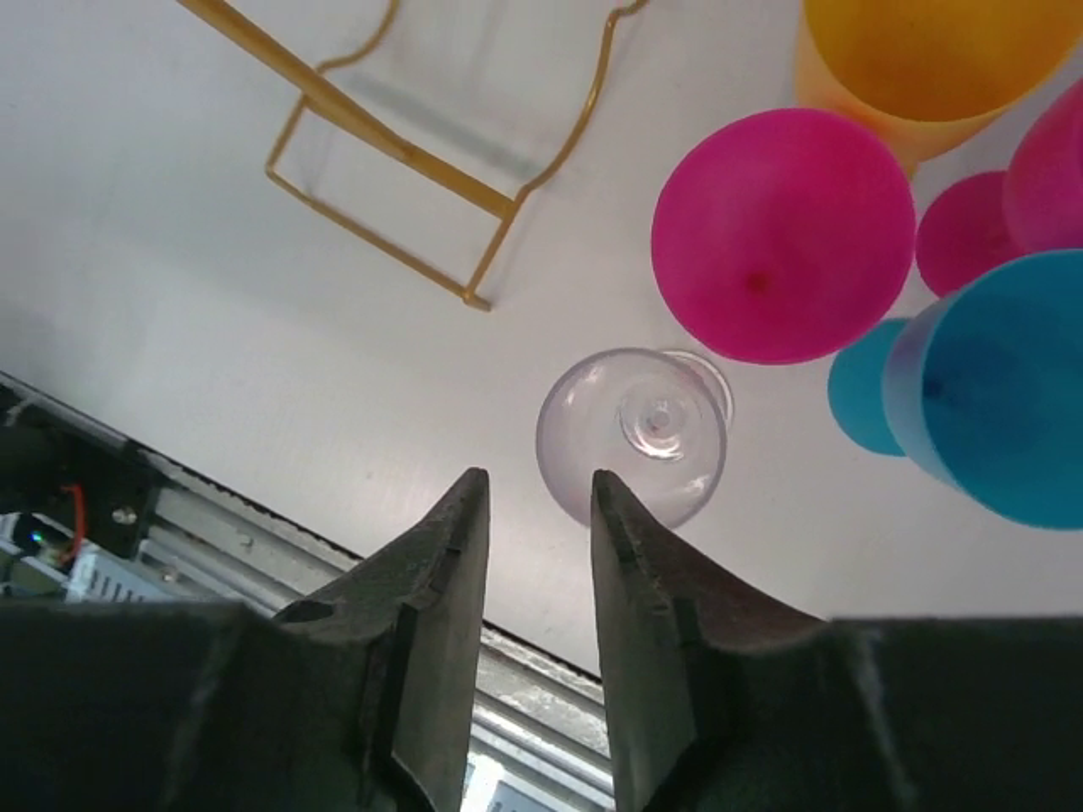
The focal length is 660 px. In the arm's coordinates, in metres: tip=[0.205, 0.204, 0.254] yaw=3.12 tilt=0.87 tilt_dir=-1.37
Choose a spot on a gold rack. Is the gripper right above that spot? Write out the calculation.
Gold rack: at (322, 97)
Going straight down, the gripper lands at: (576, 456)
Gap right in the picture ~ -0.133 m
Gap up in the picture ~ 0.148 m
Picture right, in the arm's axes = (cos(yaw), sin(yaw)) = (cos(3.12), sin(3.12)) = (-1.000, 0.022)
Picture up, in the arm's axes = (-sin(yaw), cos(yaw)) = (-0.022, -1.000)
Move = gap right * picture right + gap up * picture up = -0.133 * (-1.000, 0.022) + 0.148 * (-0.022, -1.000) = (0.130, -0.151) m
New position = tip + move = (0.205, 0.204) + (0.130, -0.151) = (0.335, 0.053) m
Distance to move = sqrt(0.130**2 + (-0.151)**2) = 0.199 m
Lined up (within 0.02 m)? 0.199 >= 0.02, so no
